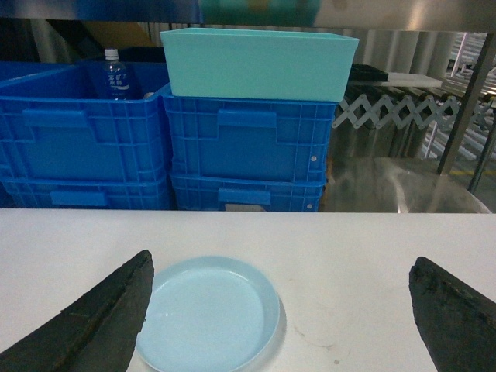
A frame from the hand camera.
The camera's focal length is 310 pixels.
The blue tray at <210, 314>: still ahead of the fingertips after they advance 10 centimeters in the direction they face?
yes
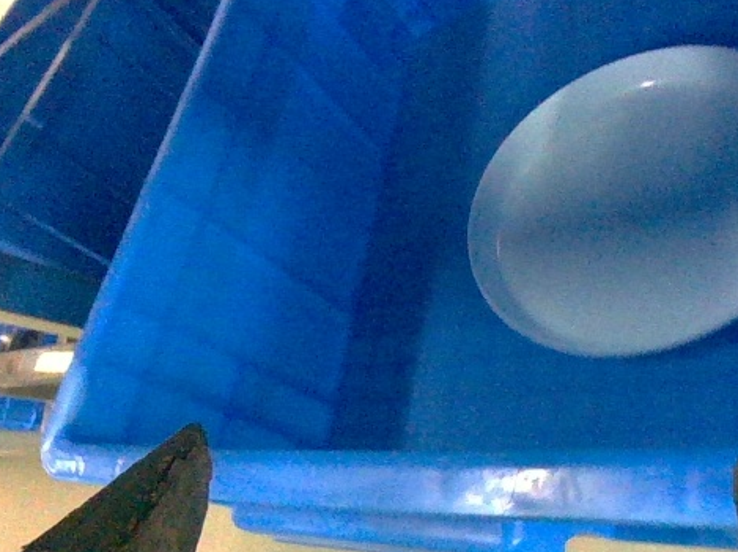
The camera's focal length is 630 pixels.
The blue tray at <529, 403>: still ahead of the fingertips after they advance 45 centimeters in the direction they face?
no
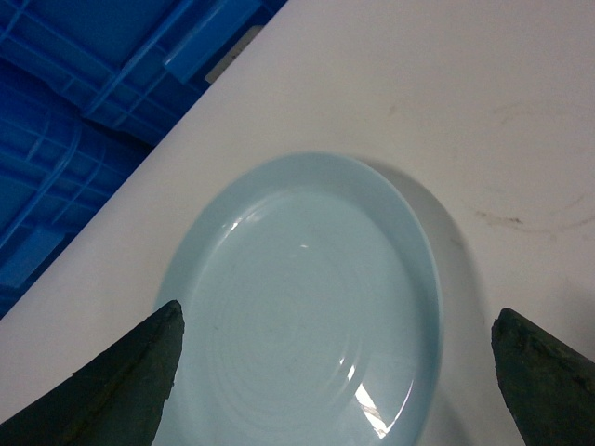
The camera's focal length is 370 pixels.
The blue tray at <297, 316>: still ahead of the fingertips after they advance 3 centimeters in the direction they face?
yes
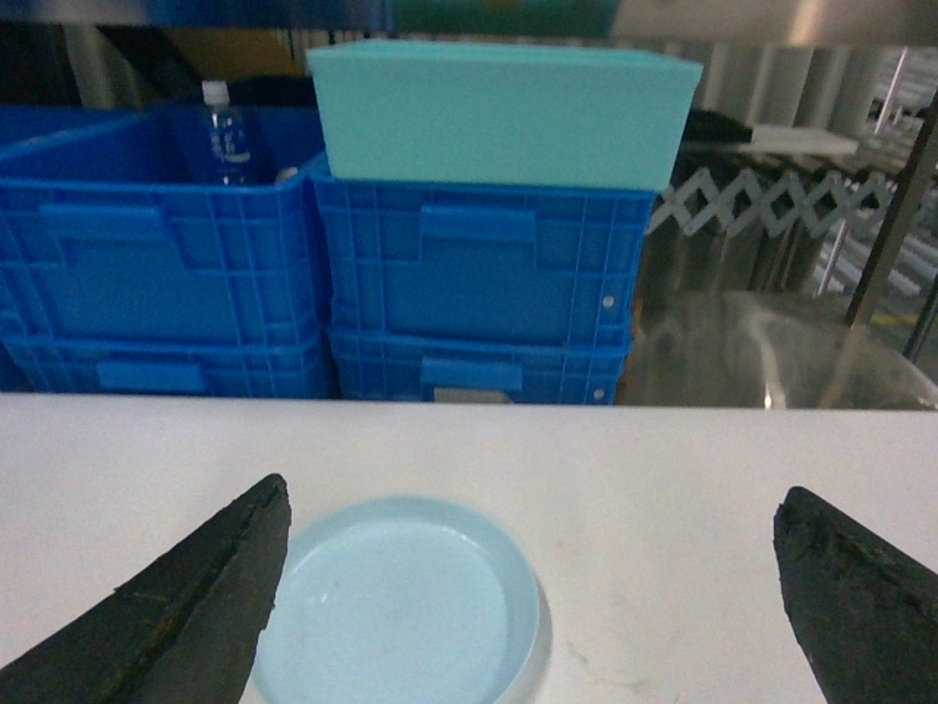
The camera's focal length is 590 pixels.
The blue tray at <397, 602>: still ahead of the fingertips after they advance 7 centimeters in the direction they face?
yes
